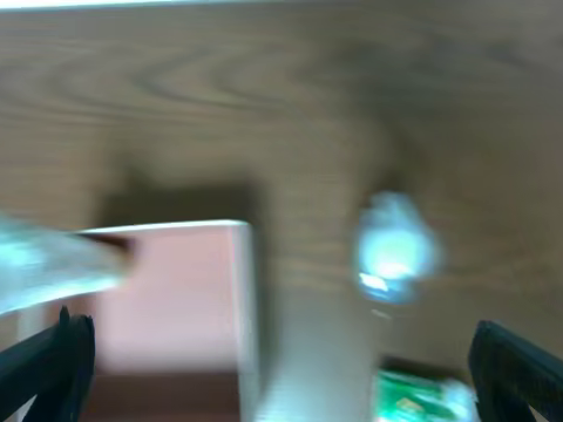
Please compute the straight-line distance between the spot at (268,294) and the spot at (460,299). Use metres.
~0.205 metres

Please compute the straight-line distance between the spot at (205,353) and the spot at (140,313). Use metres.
~0.085 metres

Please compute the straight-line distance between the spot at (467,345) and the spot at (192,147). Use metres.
~0.369 metres

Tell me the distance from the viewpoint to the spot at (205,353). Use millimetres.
~407 millimetres

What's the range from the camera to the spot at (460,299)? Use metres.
~0.403 metres

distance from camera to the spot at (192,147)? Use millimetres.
~443 millimetres

